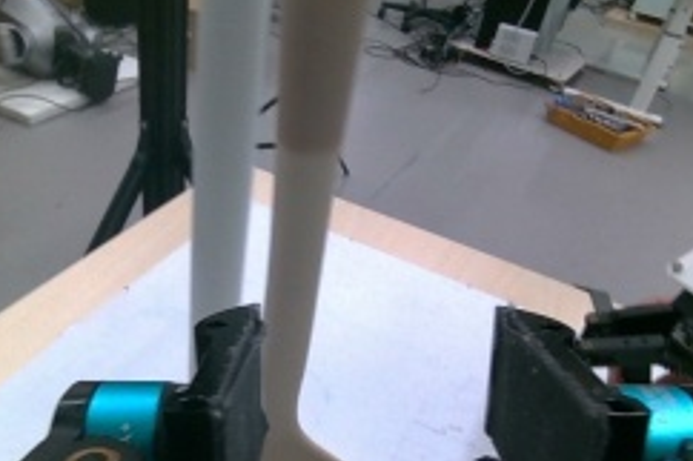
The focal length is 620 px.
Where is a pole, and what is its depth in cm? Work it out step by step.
Location: (230, 156)
Opposite edges: (193, 150), (252, 156)
Span in pixels = sqrt((252 - 193)^2 + (156 - 150)^2) = 59 px
Physical span: about 1.8 cm
Distance = focal length * physical span / span in pixels = 620 * 1.8 / 59 = 18.9 cm
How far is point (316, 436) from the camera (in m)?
0.441
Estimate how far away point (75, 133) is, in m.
1.985
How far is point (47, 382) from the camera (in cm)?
44.0
